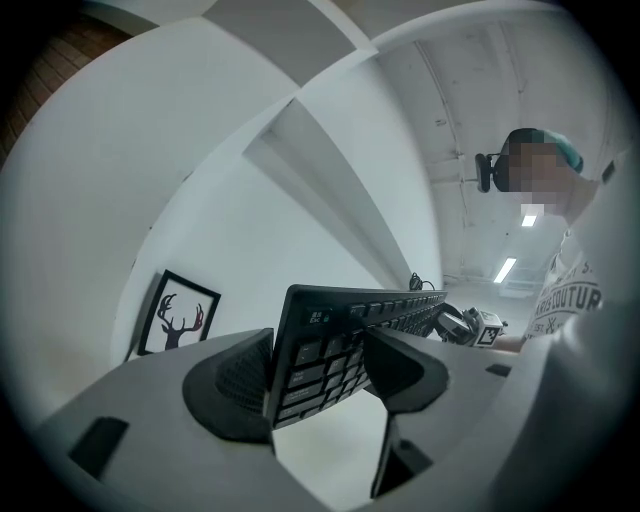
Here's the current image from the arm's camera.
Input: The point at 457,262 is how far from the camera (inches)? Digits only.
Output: 112.4
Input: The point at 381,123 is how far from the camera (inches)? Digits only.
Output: 24.6
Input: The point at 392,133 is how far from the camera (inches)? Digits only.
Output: 28.7
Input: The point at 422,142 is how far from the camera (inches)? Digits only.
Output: 53.8
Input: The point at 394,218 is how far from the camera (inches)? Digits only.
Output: 27.6
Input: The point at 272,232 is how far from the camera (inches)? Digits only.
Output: 18.0
